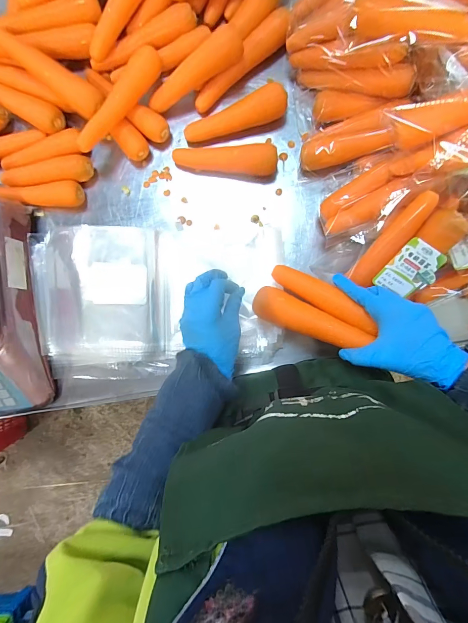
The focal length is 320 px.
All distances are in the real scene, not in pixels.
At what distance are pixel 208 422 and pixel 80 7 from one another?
0.667m

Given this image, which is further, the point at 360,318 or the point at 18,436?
the point at 18,436

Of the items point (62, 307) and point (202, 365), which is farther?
point (62, 307)

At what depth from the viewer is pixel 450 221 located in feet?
1.298

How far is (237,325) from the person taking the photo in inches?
16.61

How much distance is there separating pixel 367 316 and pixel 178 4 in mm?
566

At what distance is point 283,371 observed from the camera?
0.439m

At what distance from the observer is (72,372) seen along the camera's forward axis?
0.553 metres

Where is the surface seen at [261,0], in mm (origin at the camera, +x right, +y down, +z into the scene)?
(42, -475, 493)

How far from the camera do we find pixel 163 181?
1.793 feet

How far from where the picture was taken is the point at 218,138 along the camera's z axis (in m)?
0.546

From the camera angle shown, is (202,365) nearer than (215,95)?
Yes

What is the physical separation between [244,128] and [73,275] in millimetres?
372

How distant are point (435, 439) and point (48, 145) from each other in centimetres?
64.5

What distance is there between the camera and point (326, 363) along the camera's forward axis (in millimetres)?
441

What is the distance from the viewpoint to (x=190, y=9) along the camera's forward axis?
0.512 meters

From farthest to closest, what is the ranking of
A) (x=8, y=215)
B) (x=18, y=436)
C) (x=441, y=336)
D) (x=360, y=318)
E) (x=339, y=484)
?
(x=18, y=436)
(x=8, y=215)
(x=360, y=318)
(x=441, y=336)
(x=339, y=484)

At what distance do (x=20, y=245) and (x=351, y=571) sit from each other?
572 mm

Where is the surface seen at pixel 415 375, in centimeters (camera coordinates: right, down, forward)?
(20.2, 7.1, 36.0)

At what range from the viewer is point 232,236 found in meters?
0.536

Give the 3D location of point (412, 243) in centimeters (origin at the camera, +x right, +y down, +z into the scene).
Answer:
(22.4, -8.5, 40.6)

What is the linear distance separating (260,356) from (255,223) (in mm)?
217

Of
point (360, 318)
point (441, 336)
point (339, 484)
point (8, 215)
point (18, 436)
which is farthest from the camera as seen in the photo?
point (18, 436)
